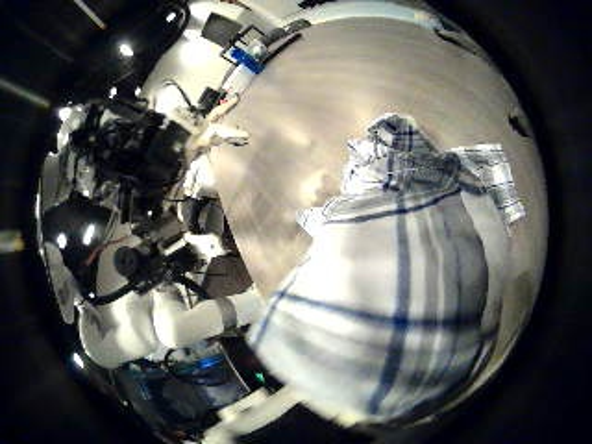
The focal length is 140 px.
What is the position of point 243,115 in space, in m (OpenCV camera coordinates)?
(-0.214, -0.463, 0.520)

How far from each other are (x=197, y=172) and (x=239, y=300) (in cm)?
239.6

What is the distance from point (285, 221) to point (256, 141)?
295 mm

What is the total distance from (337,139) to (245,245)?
1.085 ft

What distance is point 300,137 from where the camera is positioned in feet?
0.945

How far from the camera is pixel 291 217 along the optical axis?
10.88 inches

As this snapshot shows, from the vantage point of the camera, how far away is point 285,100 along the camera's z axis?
345 millimetres

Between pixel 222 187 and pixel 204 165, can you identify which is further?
pixel 204 165

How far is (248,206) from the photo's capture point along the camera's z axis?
374 mm

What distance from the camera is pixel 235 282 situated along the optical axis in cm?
171.3

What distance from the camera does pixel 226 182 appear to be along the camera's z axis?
0.493 metres

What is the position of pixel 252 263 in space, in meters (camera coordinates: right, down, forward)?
(-0.097, 0.114, 0.336)

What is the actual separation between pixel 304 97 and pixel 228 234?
73.06 inches

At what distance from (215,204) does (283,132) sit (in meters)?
1.262

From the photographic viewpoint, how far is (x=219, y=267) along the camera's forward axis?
206.3 cm

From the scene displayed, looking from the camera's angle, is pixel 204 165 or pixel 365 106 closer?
pixel 365 106

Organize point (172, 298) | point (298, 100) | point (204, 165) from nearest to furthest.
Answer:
point (172, 298) < point (298, 100) < point (204, 165)

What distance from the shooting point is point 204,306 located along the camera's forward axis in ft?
0.899

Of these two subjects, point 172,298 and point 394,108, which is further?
point 172,298

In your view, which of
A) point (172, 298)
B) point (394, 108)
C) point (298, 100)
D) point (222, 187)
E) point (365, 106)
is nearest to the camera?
point (394, 108)

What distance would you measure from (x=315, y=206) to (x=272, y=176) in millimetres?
148

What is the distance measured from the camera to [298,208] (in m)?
0.267

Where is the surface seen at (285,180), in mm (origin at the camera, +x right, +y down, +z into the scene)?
(-11, -83, 298)
